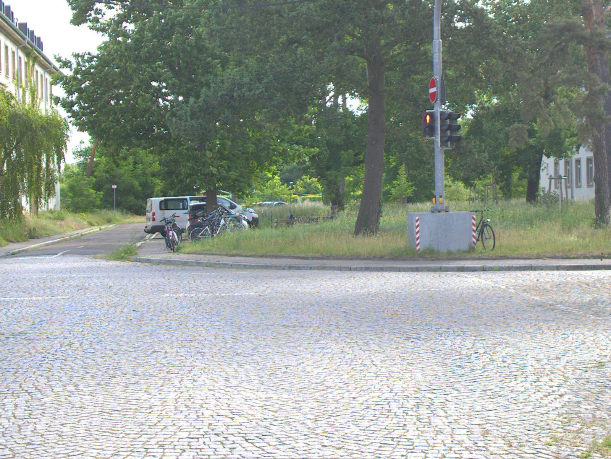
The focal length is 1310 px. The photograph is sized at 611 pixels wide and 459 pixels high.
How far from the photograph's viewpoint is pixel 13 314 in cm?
1769

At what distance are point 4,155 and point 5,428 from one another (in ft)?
174

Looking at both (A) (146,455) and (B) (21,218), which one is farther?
(B) (21,218)

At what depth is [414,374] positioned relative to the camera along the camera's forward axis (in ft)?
37.0

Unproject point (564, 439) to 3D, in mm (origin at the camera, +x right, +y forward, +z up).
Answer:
(1660, 8430, -1335)

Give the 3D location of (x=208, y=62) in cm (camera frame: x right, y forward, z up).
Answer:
(-359, 4828, 613)

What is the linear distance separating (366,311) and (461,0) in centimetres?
1817

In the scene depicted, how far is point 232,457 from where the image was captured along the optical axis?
7724 mm

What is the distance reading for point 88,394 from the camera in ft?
33.2

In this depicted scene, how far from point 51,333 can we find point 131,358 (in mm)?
2999

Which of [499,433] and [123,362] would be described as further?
[123,362]

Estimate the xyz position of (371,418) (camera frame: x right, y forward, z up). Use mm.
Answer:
(458, 9068, -1296)

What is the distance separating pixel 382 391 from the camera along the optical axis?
10.3 m

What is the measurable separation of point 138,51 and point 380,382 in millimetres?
38922

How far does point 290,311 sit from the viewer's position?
17.5m

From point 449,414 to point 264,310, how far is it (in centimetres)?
866

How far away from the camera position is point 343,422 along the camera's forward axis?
8876 millimetres

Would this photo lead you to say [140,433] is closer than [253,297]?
Yes

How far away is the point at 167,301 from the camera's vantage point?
19.6 m

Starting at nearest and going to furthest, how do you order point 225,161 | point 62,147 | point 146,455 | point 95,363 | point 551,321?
1. point 146,455
2. point 95,363
3. point 551,321
4. point 225,161
5. point 62,147

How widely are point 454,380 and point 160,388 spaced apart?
2.52m

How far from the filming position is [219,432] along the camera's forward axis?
334 inches

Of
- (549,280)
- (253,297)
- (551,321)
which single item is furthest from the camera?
(549,280)
